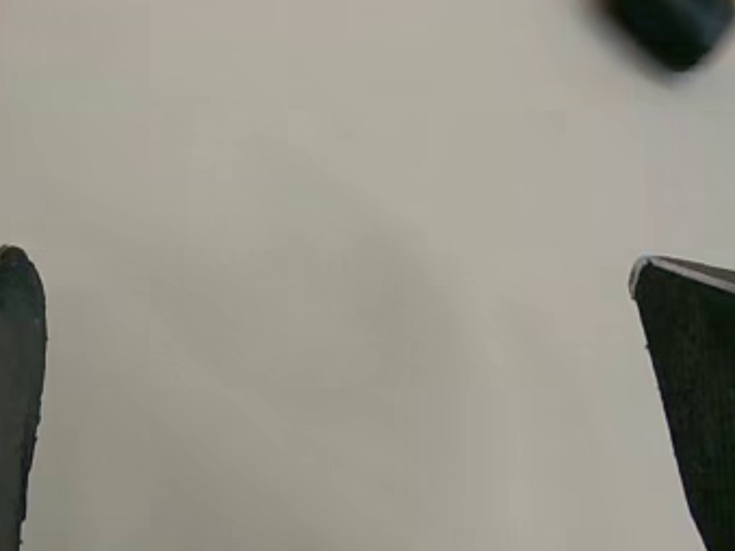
Q1. Find the distance between the point at x=272, y=402 and the camera. In inches, please.
A1. Somewhere near 4.9 in.

Q2. How far does the point at x=14, y=478 sit from the point at x=701, y=421 (inches)?
A2. Around 2.6 in, point to point.

Q3. Depth of the point at x=684, y=447 from the viewer (inches)?
A3. Around 3.5 in.

